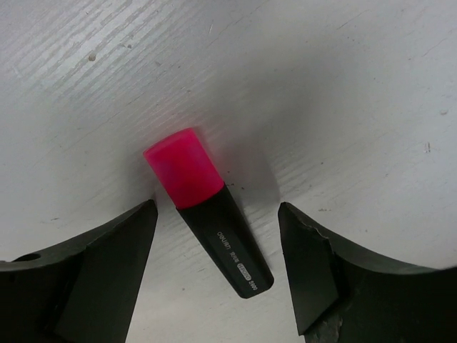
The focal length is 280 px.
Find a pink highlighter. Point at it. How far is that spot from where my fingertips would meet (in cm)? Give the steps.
Where the fingertips would meet: pixel (216, 206), depth: about 14.9 cm
Pink highlighter: pixel (181, 164), depth: about 12.6 cm
Ahead = object depth - fingertip depth = 12.6 - 14.9 = -2.3 cm
Right of the fingertips: about -1.5 cm
Down from the fingertips: about -2.2 cm
Distance = sqrt(ahead^2 + right^2 + down^2) = sqrt((-2.3)^2 + (-1.5)^2 + (-2.2)^2) = 3.5 cm
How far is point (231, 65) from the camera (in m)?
0.127
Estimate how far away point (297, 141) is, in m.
0.143
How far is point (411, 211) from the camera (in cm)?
16.6
